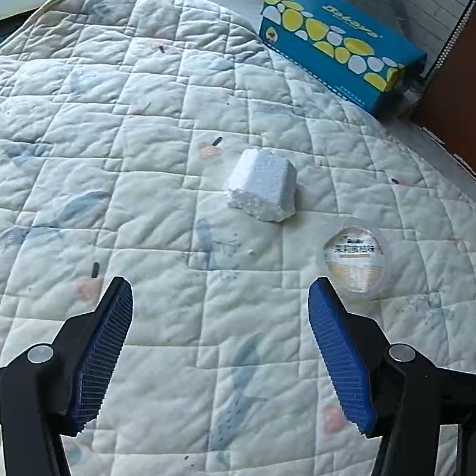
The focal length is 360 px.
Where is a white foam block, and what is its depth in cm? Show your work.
Position in the image: (262, 182)
Edge pixels: (233, 171), (294, 198)
Apparent size = sqrt((294 - 233)^2 + (198 - 171)^2) = 67 px
Physical size: about 5.9 cm
Depth = focal length * physical size / apparent size = 360 * 5.9 / 67 = 31.7 cm
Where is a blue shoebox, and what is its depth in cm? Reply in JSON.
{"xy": [363, 60], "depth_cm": 41.2}
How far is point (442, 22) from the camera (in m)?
0.882
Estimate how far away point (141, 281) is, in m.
0.265
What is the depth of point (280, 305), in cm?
27.3
